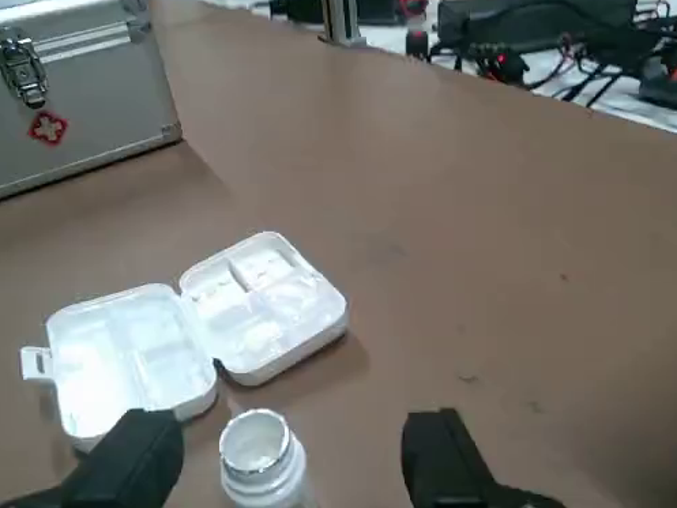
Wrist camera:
From where this photo was taken, how far away is the small white medicine bottle at (260, 473) (centimeters)? Round it. Answer: about 18 centimetres
I'd like to know which is nearer the camera: pixel (523, 8) or the open white medicine box at (194, 332). Answer: the open white medicine box at (194, 332)
Determine whether pixel (461, 386) is positioned farther from the camera than pixel (301, 15). Answer: no
Tell me the distance from the camera to pixel (506, 125). Report lengths in centimeters. Round it. Answer: about 51 centimetres
Judging from the image, how far is pixel (514, 377) from pixel (506, 125) (centimeters)? Round it. Answer: about 32 centimetres
What depth would a depth sensor at the camera report for pixel (297, 410) (centimeters)? Round it. Answer: about 26 centimetres
Camera distance of pixel (294, 279) (centimeters)? Round it. Answer: about 32 centimetres
Give me the range from the camera to pixel (514, 377). Report lengths in centimeters. Round it. Answer: about 27 centimetres
